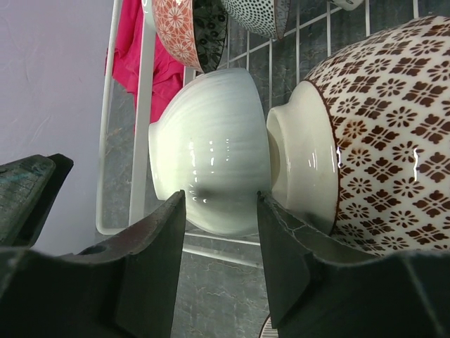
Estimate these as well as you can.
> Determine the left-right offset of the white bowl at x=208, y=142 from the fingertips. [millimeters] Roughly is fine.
7 mm to the left
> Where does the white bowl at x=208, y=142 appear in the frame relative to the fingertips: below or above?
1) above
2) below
1
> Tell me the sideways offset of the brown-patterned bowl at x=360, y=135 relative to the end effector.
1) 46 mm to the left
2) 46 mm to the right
2
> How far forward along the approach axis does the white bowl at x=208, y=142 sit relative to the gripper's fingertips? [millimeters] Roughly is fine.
20 mm
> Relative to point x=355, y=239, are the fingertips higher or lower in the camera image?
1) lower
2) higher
2
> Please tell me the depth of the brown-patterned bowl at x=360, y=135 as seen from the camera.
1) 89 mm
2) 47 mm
1
